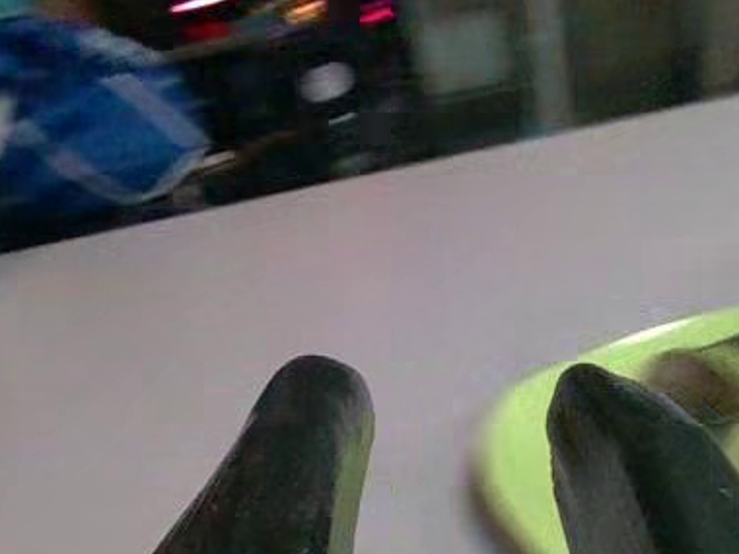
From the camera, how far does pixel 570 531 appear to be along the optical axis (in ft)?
0.311

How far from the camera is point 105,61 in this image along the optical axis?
0.883 m

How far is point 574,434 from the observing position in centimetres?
9.0

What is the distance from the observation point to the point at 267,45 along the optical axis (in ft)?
3.297

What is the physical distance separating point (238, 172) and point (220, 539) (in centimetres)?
87.7

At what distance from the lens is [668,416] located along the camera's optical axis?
3.03 inches

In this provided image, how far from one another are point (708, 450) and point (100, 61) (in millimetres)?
905

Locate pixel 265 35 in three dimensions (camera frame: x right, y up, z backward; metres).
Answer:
(-0.129, 0.296, -1.004)

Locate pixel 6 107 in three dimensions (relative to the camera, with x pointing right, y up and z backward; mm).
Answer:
(-374, 173, -840)

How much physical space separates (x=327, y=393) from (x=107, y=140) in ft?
2.714

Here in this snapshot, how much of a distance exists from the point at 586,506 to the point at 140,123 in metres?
0.847

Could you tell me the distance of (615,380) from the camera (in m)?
0.087

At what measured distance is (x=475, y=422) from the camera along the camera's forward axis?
1.091 ft

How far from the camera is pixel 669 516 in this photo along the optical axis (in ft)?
0.213

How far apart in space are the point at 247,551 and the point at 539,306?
0.369 metres

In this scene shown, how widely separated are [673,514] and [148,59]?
93.8 centimetres

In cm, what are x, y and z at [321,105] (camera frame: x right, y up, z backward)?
(-6.0, 21.1, -100.5)

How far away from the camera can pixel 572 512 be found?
0.303ft
